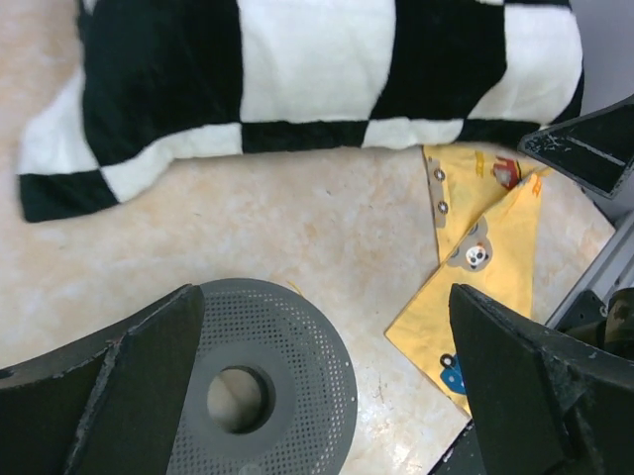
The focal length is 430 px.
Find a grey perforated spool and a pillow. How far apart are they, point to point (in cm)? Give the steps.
Grey perforated spool: pixel (270, 335), depth ≈ 36.9 cm
Pillow: pixel (212, 78), depth ≈ 38.1 cm
Offset across the image ≈ 23.3 cm
Depth offset = 38.1 - 36.9 = 1.2 cm
Straight-line distance = sqrt(offset across the image^2 + depth offset^2) = sqrt(23.3^2 + 1.2^2) = 23.3 cm
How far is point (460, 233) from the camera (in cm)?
56.2
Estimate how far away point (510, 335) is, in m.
0.10
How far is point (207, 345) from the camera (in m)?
0.35
